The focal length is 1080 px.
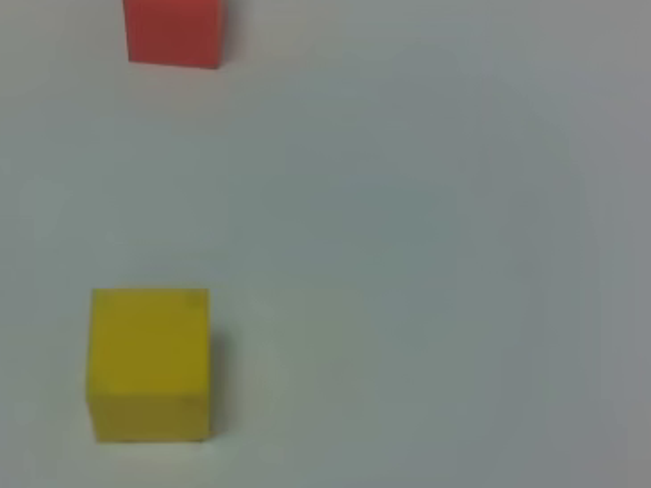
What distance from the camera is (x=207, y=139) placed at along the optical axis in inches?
18.07

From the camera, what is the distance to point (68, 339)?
1.292 ft

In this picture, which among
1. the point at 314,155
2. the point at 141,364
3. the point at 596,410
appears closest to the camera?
the point at 141,364

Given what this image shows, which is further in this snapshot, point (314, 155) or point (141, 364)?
point (314, 155)

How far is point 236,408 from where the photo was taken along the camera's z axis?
15.15 inches

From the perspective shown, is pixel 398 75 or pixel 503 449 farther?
pixel 398 75

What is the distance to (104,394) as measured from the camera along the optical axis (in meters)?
0.340

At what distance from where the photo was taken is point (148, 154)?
0.451m

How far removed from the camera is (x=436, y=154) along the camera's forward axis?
1.532 feet

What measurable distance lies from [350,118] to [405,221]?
0.194ft

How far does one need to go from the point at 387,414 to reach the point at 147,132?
0.161 metres

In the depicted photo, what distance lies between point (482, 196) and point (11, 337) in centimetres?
19.8

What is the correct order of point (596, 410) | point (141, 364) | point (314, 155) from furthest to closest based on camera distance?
point (314, 155), point (596, 410), point (141, 364)

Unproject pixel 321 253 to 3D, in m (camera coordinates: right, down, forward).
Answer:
(-0.001, 0.004, 0.429)

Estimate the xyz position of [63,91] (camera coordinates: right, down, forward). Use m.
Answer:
(-0.114, -0.066, 0.466)

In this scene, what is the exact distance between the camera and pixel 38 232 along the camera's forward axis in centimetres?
42.1

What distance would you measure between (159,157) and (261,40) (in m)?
0.084

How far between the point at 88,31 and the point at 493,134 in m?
0.187

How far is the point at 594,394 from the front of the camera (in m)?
0.404

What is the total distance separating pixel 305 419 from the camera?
0.385m

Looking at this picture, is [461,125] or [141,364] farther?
[461,125]

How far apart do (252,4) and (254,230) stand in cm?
13.3

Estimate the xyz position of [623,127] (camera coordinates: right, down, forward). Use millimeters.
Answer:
(128, -50, 486)
